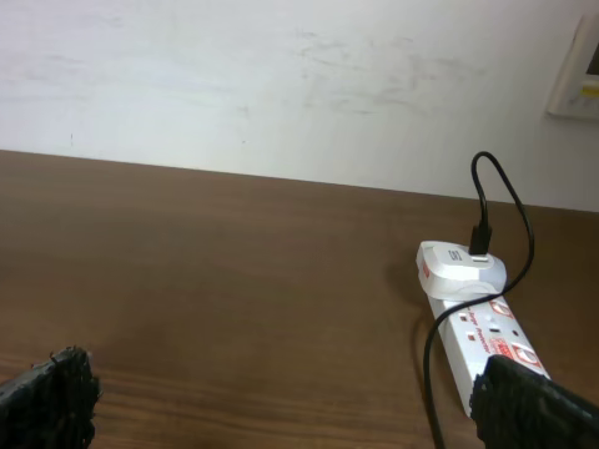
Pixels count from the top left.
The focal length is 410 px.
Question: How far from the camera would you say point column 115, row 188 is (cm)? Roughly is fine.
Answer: Approx. 54 centimetres

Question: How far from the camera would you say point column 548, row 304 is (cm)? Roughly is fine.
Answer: Approx. 41 centimetres

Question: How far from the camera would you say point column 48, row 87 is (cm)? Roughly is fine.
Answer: Approx. 57 centimetres

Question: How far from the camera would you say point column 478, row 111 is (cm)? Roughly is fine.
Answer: Approx. 57 centimetres

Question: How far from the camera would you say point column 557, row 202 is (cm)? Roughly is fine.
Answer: Approx. 63 centimetres

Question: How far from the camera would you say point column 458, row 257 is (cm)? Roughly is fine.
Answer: Approx. 36 centimetres

